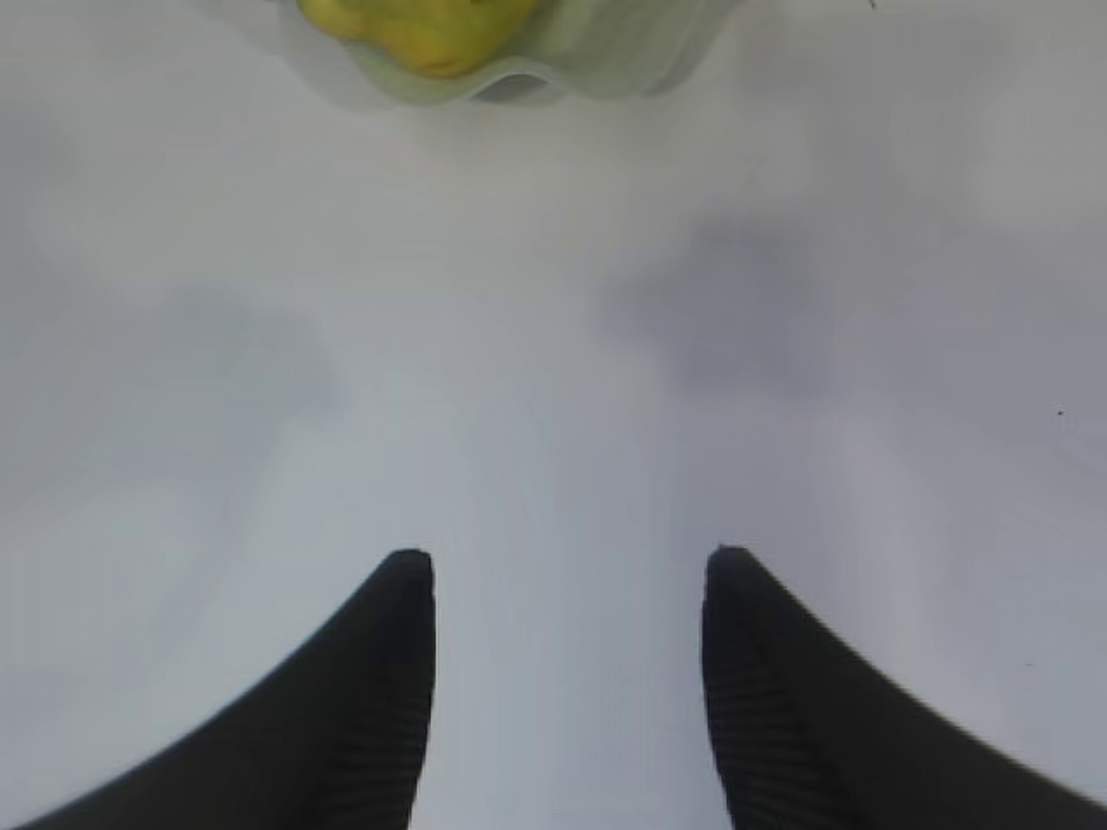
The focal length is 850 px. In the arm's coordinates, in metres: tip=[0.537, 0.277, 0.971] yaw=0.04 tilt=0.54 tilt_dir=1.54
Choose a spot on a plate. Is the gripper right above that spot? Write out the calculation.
Plate: at (606, 61)
Where the gripper would land: (539, 564)
Error right in the picture ≈ 0.024 m
Error up in the picture ≈ 0.196 m
Picture right, in the arm's axes = (cos(yaw), sin(yaw)) = (cos(0.04), sin(0.04)) = (0.999, 0.040)
Picture up, in the arm's axes = (-sin(yaw), cos(yaw)) = (-0.040, 0.999)
Move = error right × picture right + error up × picture up = 0.024 × (0.999, 0.040) + 0.196 × (-0.040, 0.999) = (0.016, 0.197) m
New position = tip + move = (0.537, 0.277) + (0.016, 0.197) = (0.553, 0.474) m
Length of the move = √(0.016² + 0.197²) = 0.198 m
Lined up (within 0.02 m)? 0.198 ≥ 0.02, so no
